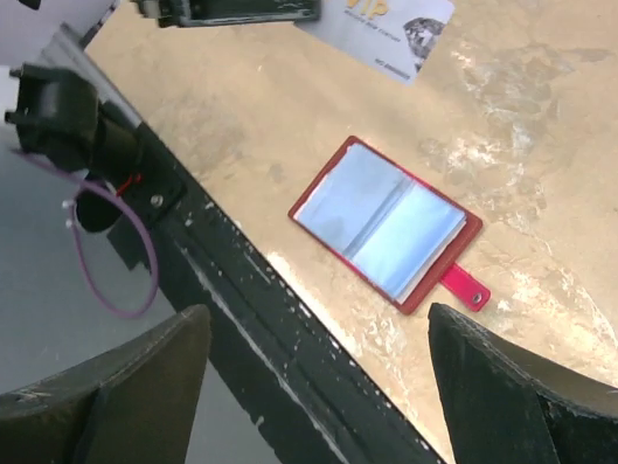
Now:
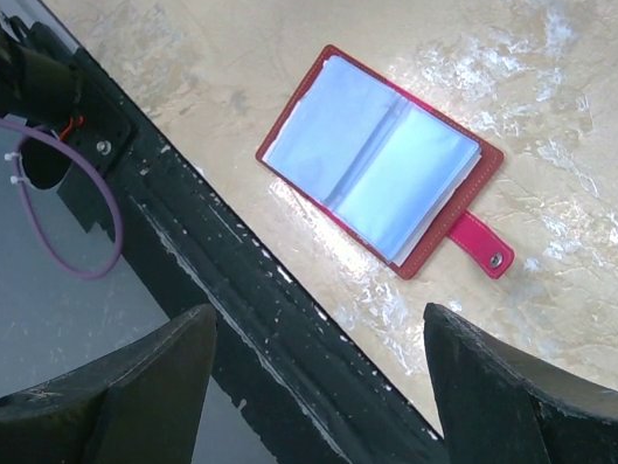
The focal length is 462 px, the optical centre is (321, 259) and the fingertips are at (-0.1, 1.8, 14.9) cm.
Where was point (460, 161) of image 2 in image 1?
[450, 225]
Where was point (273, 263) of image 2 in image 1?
[296, 301]
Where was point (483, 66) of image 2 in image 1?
[467, 158]
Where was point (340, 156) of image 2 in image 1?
[357, 217]
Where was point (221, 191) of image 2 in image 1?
[255, 241]
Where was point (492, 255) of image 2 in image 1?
[474, 294]
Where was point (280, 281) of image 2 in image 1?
[301, 315]
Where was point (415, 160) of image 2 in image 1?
[416, 223]
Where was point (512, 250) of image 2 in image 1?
[489, 291]
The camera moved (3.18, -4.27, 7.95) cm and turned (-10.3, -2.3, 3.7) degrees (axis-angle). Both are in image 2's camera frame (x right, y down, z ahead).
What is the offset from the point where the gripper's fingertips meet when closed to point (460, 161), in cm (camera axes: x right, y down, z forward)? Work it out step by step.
Same point in image 1: (450, 225)
Lens distortion: small
With the camera's turn undone = (450, 225) rotated by (10.3, 2.3, -3.7) degrees = (469, 129)
Parallax in y = 129 - 161 = -32 px
Pixels from centre = 129 - 259 = -130 px
Depth = (focal length * move down - pixels from centre * move ahead) / parallax = (462 * (-4.27) - (-130) * 7.95) / (-32) = (-1972.74 - (-1033.5)) / (-32) = -939.24 / (-32) = 29.4 cm
Right of the camera ≈ 9.0 cm
Down from the camera ≈ -6.3 cm
From the fingertips = (right, down, depth) - fingertips = (9.0, -6.3, 29.4) - (-0.1, 1.8, 14.9) = (9.1, -8.1, 14.5) cm
Between the fingers? no
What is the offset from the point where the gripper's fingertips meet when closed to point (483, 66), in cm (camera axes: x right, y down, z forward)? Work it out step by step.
Same point in image 1: (467, 158)
Lens distortion: small, but the point shifts too little to triangulate reliably
Depth ≈ 29.8 cm
Right of the camera ≈ 10.6 cm
Down from the camera ≈ -12.6 cm
From the fingertips = (right, down, depth) - fingertips = (10.6, -12.6, 29.8) - (-0.1, 1.8, 14.9) = (10.7, -14.4, 14.9) cm
Between the fingers? no
